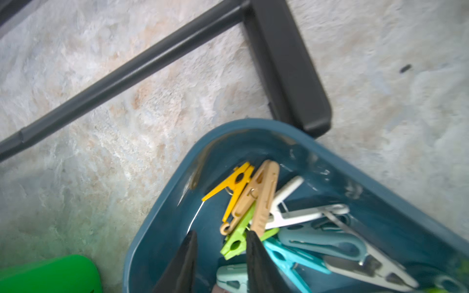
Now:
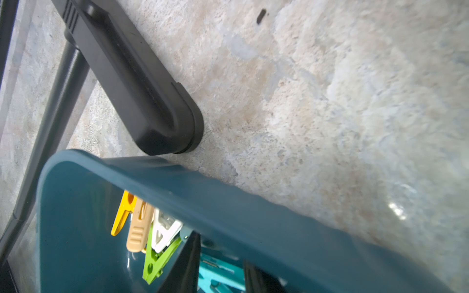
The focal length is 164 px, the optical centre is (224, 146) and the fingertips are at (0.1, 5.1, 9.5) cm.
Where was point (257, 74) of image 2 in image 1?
[386, 108]
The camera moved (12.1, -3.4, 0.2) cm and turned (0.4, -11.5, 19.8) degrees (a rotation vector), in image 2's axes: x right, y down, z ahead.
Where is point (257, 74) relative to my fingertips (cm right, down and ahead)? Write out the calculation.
In image 1: (386, 108)
Lens distortion: small
With the camera's turn undone = (386, 108) rotated by (-0.4, 11.5, -19.8) degrees = (435, 27)
Disparity in x = 435 - 257 = 178 px
Pixels from centre = 435 - 224 = 211 px
Depth = (focal length * move right - pixels from centre * move ahead) / disparity = (164 * 12.1 - 211 * 0.2) / 178 = (1984.4 - 42.2) / 178 = 1942.2 / 178 = 10.9 cm
Right of the camera ≈ 2.2 cm
Down from the camera ≈ -4.5 cm
Offset = (right, down, depth) - fingertips = (2.2, -4.5, 10.9) - (0.1, 5.1, 9.5) = (2.1, -9.6, 1.4) cm
Between the fingers? no
